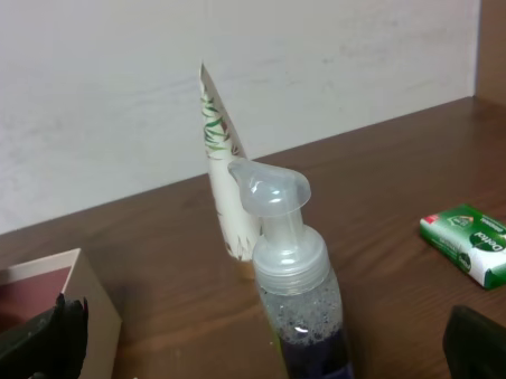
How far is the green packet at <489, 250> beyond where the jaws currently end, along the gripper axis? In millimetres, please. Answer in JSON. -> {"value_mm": 184}
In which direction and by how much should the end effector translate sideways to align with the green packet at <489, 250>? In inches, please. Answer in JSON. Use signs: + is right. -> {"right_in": 7.3}
